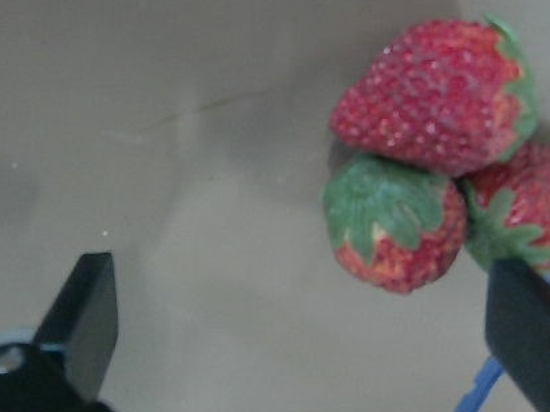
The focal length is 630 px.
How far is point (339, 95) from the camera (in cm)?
14.0
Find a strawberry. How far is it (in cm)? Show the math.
Location: (444, 99)
Endpoints: (392, 158), (514, 36)
Size in pixels = sqrt((514 - 392)^2 + (158 - 36)^2) = 173 px
True size ≈ 3.4 cm
Distance = focal length * true size / size in pixels = 630 * 3.4 / 173 = 12.4 cm
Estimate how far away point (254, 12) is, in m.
0.126
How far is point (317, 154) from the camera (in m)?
0.149
